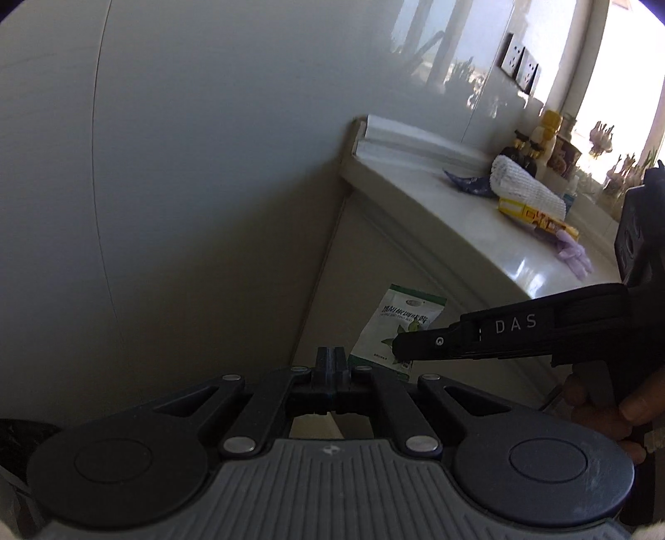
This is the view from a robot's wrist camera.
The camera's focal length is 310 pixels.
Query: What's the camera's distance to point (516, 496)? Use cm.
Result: 3.7
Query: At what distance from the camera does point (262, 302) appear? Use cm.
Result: 52.1
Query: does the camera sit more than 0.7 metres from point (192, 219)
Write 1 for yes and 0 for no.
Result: 0
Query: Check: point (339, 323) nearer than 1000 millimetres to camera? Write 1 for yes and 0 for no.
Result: 1
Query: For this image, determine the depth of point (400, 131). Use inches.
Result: 16.2
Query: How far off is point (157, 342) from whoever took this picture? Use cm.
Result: 44.7
